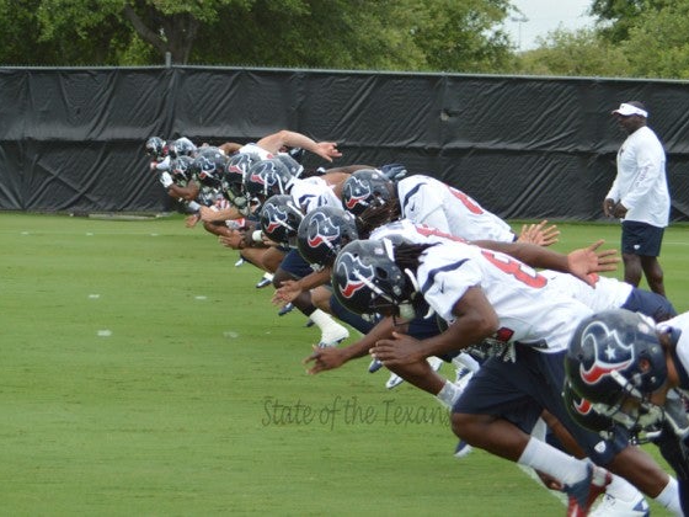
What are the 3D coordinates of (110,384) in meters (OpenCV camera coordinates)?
(-1.68, 0.90, 20.44)

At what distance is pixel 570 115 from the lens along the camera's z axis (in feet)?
169

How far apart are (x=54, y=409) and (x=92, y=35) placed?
198 ft

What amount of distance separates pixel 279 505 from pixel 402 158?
3761cm

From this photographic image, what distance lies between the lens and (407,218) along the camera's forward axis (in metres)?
19.0

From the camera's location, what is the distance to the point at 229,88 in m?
52.4

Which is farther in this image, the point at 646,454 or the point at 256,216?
the point at 256,216

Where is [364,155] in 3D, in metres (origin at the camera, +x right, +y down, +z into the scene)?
(0.37, -1.86, 51.72)

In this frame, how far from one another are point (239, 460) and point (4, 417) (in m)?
2.60

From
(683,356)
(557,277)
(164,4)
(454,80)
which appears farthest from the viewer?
(164,4)

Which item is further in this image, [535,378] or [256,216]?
[256,216]

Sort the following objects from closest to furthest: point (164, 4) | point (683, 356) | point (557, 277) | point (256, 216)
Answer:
point (683, 356) → point (557, 277) → point (256, 216) → point (164, 4)

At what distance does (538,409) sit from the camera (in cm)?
1447

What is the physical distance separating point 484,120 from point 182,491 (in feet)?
122

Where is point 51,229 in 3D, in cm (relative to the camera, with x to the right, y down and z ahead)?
(-493, -49, 4791)

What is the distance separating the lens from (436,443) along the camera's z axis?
1716 centimetres

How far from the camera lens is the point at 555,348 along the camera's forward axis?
1363 centimetres

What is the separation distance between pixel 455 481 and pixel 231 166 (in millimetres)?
11839

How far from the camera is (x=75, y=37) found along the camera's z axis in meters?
78.0

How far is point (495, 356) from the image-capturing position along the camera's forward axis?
1423 centimetres

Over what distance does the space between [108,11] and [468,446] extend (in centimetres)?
5431

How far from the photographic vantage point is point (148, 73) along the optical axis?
53.2m
